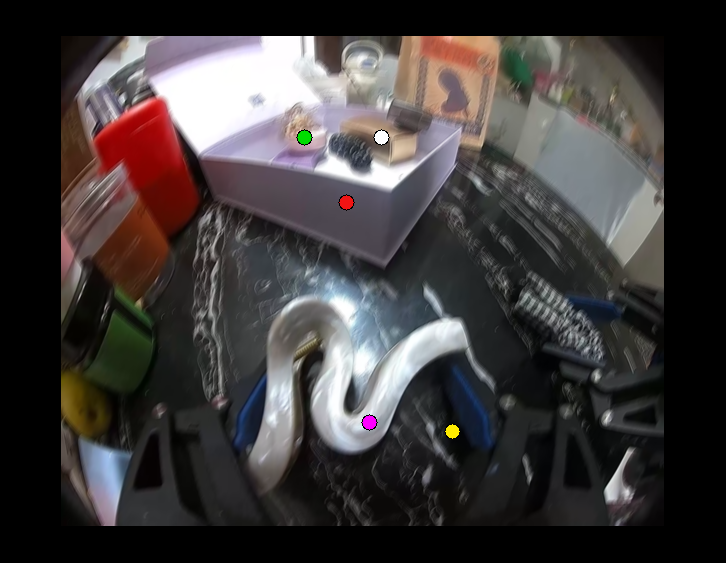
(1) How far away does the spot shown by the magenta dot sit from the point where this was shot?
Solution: 7.6 cm
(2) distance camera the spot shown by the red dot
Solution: 13.2 cm
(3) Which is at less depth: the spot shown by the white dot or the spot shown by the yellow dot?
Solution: the spot shown by the yellow dot
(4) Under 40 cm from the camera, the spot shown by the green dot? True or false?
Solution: true
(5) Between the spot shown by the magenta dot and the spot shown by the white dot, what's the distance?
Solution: 26.9 cm
